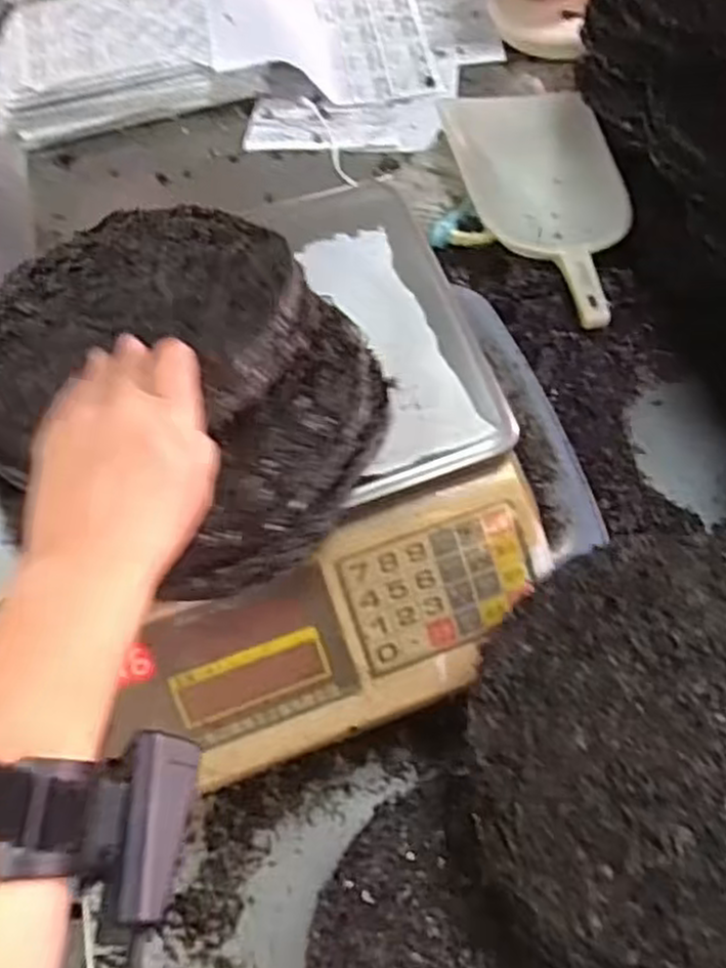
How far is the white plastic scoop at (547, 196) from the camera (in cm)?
84.1
